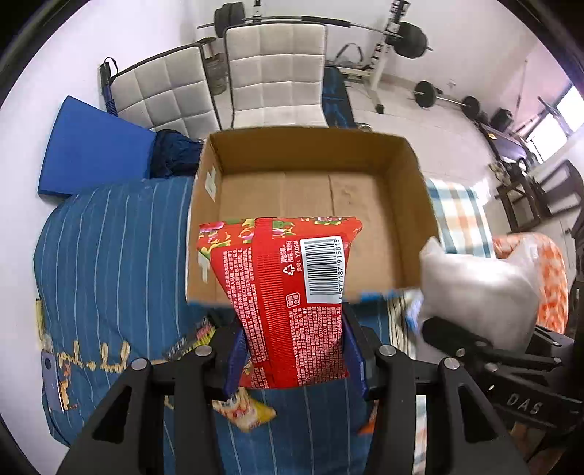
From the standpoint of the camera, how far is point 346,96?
126.4 cm

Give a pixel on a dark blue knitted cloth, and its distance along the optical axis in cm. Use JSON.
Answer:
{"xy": [175, 154], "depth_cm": 67.7}

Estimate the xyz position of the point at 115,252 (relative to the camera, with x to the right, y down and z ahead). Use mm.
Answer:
(-342, 8, 332)

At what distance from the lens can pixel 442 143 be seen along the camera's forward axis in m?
1.469

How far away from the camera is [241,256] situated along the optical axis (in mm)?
94

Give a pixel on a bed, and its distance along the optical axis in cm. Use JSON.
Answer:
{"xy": [110, 255], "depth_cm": 32.8}

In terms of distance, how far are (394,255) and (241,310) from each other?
1.131ft

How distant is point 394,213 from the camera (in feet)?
1.279

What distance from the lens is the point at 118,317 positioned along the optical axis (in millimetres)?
304

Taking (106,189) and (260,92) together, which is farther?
(260,92)

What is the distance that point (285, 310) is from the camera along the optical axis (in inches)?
3.67

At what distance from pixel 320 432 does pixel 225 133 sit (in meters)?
0.510

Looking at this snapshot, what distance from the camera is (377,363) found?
0.070 metres

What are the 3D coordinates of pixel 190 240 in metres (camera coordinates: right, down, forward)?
(-0.127, -0.009, 0.256)

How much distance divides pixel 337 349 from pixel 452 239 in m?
0.434

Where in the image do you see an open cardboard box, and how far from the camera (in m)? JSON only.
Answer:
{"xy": [310, 157], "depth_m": 0.376}

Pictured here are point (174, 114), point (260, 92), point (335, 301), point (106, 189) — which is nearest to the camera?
point (335, 301)

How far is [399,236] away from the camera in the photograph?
1.232 ft

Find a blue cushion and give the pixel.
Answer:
[92, 154]

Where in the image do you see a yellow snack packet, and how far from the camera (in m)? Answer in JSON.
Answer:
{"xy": [248, 413], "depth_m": 0.258}

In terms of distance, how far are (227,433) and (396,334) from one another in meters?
0.338

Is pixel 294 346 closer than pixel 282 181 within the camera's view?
Yes
